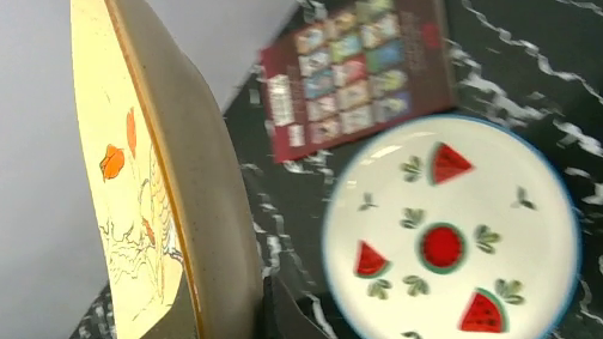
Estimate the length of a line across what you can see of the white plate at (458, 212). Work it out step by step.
Actual size ≈ 20.8 cm
Edges: (322, 242), (579, 242)
Size in pixels = 579 − 322 = 257 px
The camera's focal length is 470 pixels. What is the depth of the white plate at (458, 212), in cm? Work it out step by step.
Distance from the camera = focal length × actual size ÷ size in pixels = 470 × 20.8 ÷ 257 = 38.0 cm
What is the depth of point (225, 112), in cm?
58.6
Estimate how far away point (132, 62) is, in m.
0.090
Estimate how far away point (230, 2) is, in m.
0.474
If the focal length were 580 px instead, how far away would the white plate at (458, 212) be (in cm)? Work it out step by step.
Distance from the camera = focal length × actual size ÷ size in pixels = 580 × 20.8 ÷ 257 = 46.9 cm
